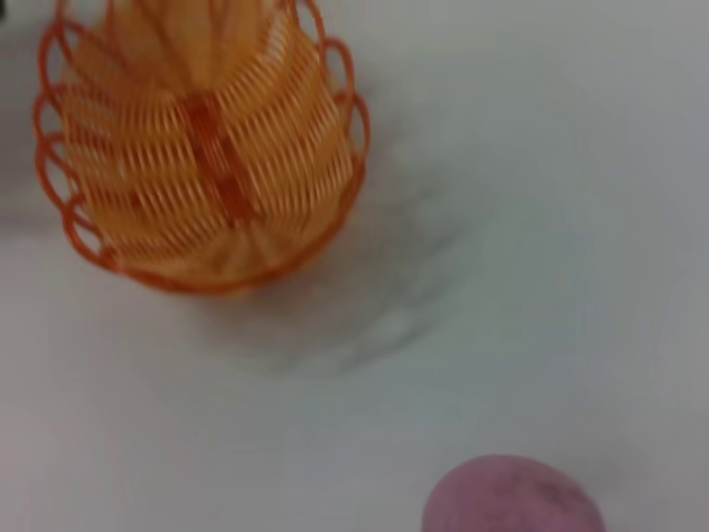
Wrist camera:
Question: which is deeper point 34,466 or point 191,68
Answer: Point 191,68.

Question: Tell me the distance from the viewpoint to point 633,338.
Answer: About 255 mm.

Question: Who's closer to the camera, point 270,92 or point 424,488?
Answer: Point 424,488.

